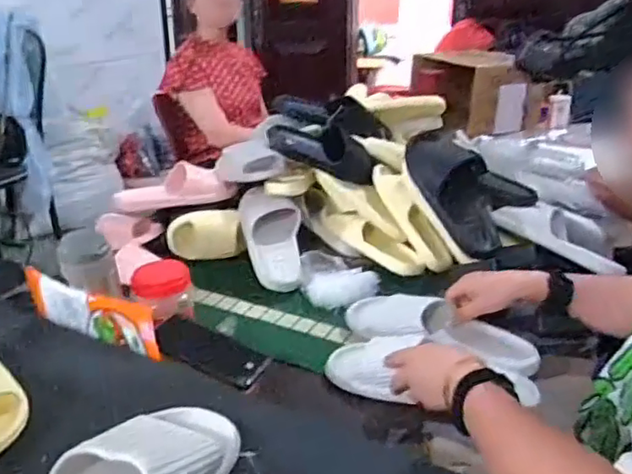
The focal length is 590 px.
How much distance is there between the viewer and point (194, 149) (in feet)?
6.95

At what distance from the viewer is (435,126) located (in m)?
1.46

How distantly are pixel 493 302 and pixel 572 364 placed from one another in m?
0.15

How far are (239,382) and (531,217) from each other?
2.229 ft

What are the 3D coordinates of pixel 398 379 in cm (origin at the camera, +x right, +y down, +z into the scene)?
(10.2, 17.9, 75.0)

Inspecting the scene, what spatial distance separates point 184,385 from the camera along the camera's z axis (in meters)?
0.71

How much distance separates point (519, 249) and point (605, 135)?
1.445 ft

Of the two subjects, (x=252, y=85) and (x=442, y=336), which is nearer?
(x=442, y=336)

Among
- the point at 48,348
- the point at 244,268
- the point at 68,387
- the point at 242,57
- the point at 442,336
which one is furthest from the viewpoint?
the point at 242,57

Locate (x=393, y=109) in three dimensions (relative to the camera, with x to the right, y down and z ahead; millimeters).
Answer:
(189, -316, 1482)

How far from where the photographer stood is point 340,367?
0.84 metres

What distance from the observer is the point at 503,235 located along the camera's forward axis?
3.891ft

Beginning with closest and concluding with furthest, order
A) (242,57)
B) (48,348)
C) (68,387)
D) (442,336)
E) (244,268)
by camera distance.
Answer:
(68,387), (48,348), (442,336), (244,268), (242,57)

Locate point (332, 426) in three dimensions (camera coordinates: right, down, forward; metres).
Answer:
(0.019, 0.224, 0.700)

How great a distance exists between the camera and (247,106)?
219.2 cm

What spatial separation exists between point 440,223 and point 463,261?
8.3 centimetres

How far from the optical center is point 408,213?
1.18 metres

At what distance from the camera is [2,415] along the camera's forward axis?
57.3cm

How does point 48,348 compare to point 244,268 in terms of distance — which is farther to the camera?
point 244,268

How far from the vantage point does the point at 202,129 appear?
2.10 meters

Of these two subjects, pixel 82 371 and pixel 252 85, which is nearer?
pixel 82 371

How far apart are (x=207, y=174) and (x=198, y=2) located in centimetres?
109.2

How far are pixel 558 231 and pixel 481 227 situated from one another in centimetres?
19.0
